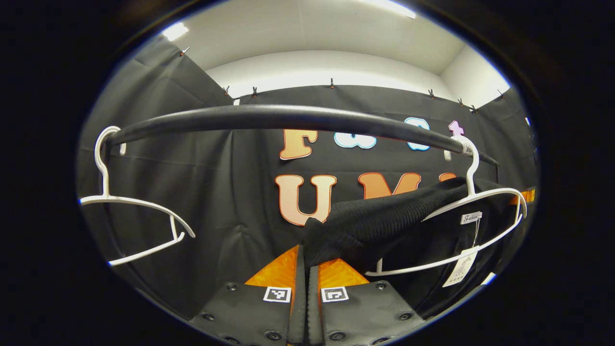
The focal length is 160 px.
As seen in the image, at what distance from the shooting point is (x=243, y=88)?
1080 millimetres

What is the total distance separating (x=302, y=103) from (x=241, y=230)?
981mm

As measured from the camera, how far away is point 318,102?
90.6 centimetres

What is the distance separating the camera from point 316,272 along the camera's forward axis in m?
0.094

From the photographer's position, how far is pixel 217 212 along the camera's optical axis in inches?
25.97

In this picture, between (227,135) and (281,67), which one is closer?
(227,135)

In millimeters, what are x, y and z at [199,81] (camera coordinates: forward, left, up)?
(600, 674, 657)

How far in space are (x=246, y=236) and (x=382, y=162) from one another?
0.882 meters

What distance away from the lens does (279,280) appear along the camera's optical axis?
0.079 meters

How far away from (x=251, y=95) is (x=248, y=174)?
75.9 cm

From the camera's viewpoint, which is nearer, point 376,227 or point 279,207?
point 376,227

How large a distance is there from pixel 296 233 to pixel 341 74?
133.4cm

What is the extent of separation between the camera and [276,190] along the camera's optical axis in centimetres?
84.5

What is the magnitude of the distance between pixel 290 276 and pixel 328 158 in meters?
0.742

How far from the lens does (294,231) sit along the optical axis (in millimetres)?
795

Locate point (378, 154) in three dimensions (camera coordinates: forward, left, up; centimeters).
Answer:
(74.9, -37.7, 12.6)

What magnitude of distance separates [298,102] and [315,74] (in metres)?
0.408

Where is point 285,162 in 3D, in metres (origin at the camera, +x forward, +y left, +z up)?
(0.843, 0.124, 0.080)

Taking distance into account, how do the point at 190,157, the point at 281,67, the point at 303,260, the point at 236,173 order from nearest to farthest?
the point at 303,260 → the point at 190,157 → the point at 236,173 → the point at 281,67

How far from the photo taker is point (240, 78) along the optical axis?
1095 millimetres

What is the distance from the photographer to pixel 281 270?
0.094 meters

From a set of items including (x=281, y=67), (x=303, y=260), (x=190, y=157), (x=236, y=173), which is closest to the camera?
(x=303, y=260)
